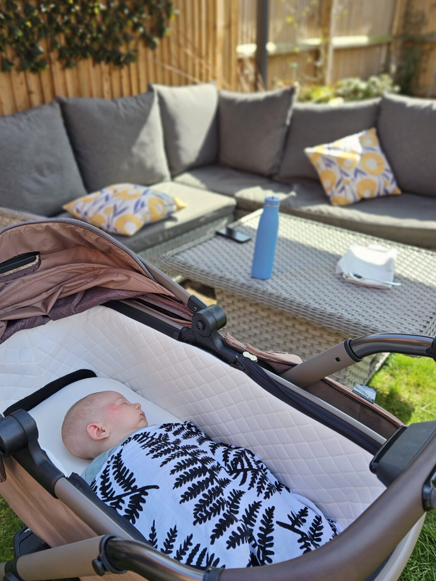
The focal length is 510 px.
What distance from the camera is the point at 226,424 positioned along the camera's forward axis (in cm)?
137

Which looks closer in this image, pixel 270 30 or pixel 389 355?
pixel 389 355

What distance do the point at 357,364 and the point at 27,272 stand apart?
1.25 m

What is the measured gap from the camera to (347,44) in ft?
21.1

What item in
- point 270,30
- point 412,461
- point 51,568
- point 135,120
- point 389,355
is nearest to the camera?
point 412,461

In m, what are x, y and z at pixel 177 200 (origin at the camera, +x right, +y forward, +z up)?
(-0.24, 3.00, 0.53)

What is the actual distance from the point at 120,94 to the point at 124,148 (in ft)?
2.64

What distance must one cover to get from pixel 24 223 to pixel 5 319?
0.32 m

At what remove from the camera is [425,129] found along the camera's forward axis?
3.11 metres

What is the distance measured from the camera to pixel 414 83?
747 centimetres

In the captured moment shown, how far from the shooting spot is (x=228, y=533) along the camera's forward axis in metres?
1.05

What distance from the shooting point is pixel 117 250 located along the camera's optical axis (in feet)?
5.05

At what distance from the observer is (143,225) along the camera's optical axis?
2754 millimetres

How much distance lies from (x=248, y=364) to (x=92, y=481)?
1.60 ft

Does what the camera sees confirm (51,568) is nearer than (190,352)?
Yes

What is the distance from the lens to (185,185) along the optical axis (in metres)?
3.47

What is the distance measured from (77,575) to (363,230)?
7.92ft

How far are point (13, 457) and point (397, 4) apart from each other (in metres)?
8.17

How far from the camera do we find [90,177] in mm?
3054

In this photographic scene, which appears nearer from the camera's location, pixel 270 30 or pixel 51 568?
pixel 51 568

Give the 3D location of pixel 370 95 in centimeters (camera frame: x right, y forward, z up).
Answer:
(176, 597, 226)

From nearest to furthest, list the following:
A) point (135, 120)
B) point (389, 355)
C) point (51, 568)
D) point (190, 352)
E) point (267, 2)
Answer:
point (51, 568), point (190, 352), point (389, 355), point (135, 120), point (267, 2)

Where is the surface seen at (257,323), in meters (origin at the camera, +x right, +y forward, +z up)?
(0.17, 2.18, -0.14)
